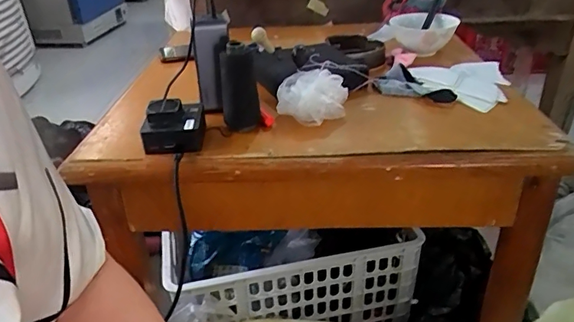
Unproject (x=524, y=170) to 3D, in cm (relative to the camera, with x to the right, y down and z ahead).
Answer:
(27.7, 1.1, 54.8)

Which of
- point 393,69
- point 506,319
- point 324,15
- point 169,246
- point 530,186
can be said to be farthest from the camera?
point 324,15

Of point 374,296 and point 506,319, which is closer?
point 506,319

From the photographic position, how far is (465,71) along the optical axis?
80.5 centimetres

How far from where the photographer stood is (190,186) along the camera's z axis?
1.911 ft

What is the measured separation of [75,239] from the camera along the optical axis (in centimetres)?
31.0

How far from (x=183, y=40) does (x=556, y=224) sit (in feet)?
3.285

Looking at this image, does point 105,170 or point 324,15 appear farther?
point 324,15

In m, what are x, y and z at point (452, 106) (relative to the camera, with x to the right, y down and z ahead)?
(0.232, -0.077, 0.660)

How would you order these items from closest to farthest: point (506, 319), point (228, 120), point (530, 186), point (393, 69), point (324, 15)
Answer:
1. point (530, 186)
2. point (228, 120)
3. point (506, 319)
4. point (393, 69)
5. point (324, 15)

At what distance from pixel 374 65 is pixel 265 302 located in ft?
1.598

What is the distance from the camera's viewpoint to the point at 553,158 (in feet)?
1.760

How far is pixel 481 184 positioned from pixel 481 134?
0.072m

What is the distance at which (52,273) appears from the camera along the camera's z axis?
29.5 cm

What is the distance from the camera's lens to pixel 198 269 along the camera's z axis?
872 mm

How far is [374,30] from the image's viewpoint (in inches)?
42.23

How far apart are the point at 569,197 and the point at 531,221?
25.29 inches

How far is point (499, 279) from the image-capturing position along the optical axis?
67.4 centimetres

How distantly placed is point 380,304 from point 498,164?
49.6 centimetres

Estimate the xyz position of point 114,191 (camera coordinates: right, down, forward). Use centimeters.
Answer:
(-22.2, 3.9, 60.5)

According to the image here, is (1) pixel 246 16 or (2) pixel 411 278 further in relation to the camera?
(1) pixel 246 16

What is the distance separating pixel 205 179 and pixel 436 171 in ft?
0.904

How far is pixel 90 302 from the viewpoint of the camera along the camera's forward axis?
33.8 centimetres
